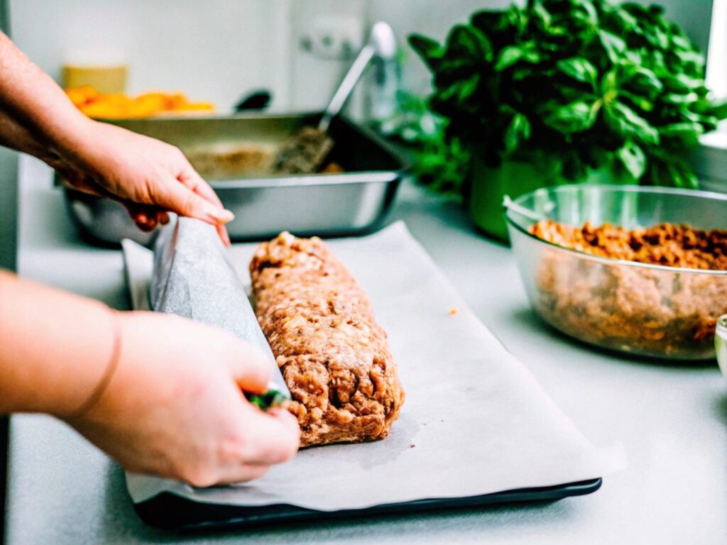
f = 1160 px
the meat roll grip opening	3 in
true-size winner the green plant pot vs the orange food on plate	The orange food on plate
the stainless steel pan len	15 in
